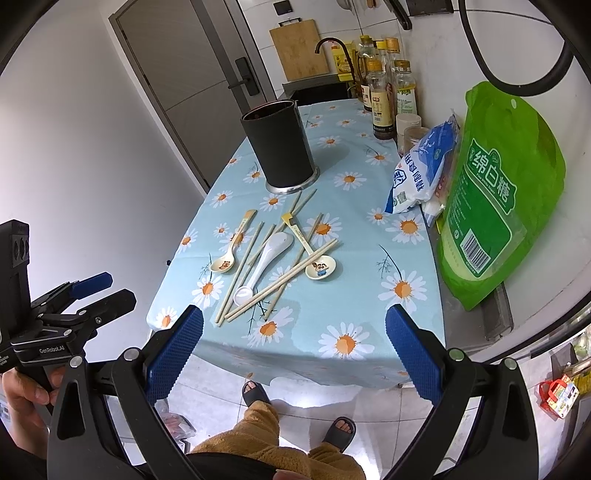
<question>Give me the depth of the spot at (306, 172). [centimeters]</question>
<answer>42.9</answer>
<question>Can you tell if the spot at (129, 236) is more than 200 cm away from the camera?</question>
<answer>no</answer>
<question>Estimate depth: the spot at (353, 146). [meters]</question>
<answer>0.496</answer>
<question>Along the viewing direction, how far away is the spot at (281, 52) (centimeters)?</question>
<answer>94.0</answer>
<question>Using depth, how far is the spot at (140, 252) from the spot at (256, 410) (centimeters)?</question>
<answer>124.8</answer>
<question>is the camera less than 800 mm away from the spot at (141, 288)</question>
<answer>no</answer>
